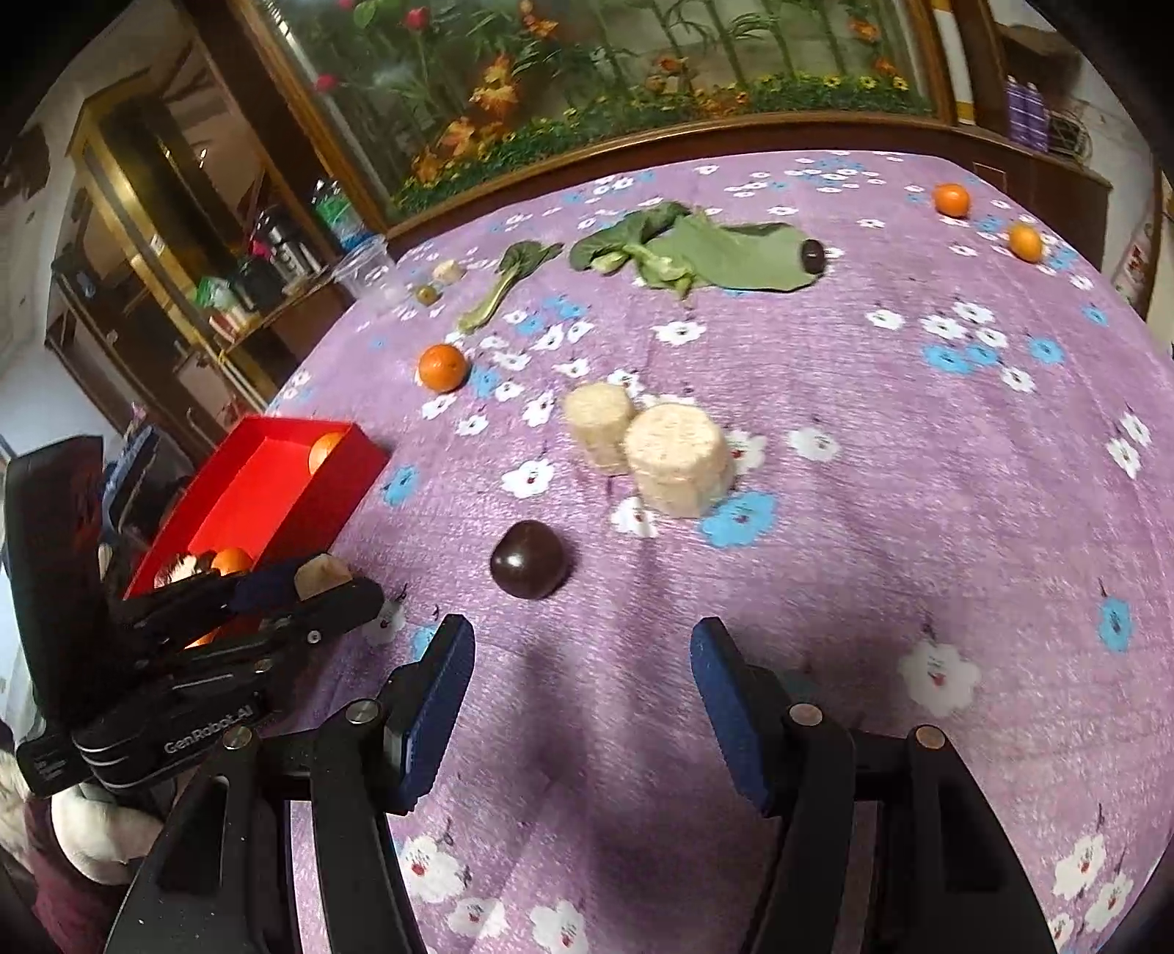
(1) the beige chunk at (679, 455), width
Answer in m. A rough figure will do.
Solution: I'd estimate 0.03 metres.
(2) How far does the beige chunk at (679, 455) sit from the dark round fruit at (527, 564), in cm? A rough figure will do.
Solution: My estimate is 6 centimetres.
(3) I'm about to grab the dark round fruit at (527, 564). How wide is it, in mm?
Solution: Around 25 millimetres, I'd say.
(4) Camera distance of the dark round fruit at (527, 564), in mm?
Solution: Maybe 152 millimetres.
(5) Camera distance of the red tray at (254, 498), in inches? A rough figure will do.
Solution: That's 12 inches.
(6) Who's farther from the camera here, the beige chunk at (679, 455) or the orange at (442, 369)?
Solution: The orange, I'd say.
